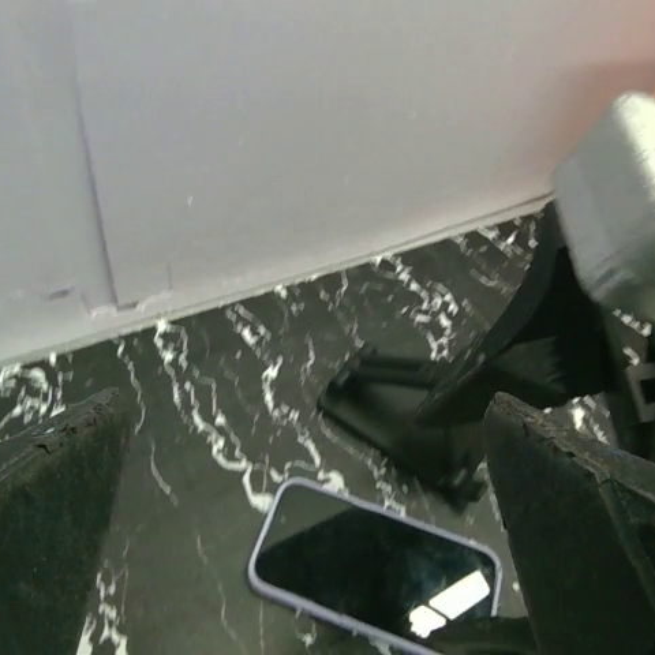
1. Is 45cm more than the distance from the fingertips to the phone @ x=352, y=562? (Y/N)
Y
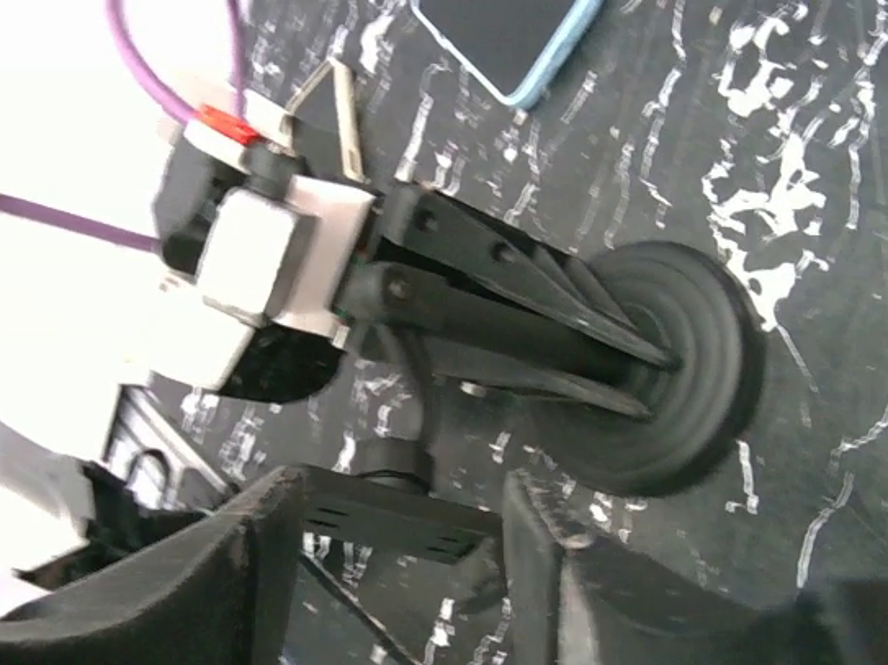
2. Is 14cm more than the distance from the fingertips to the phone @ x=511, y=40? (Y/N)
N
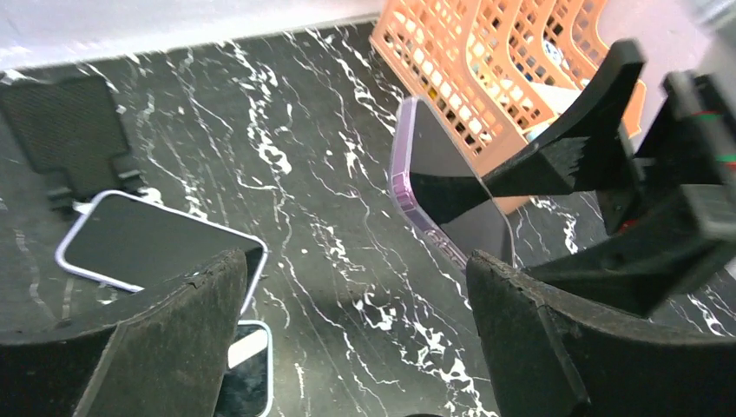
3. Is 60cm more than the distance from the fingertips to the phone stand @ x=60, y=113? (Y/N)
Y
